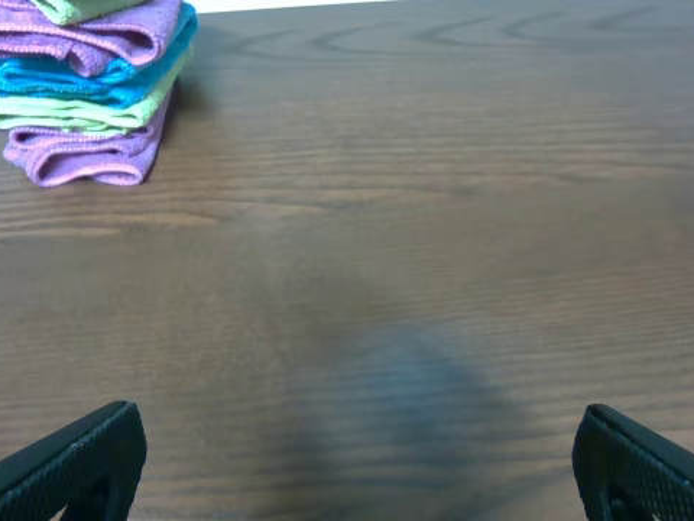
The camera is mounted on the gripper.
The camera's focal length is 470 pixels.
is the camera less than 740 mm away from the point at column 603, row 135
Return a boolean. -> true
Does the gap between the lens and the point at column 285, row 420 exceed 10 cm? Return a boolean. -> true
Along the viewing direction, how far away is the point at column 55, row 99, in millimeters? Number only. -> 314
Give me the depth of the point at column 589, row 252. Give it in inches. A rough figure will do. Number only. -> 11
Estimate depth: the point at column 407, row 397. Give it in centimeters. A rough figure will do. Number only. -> 23
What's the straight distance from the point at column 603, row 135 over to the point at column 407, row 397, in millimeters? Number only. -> 282
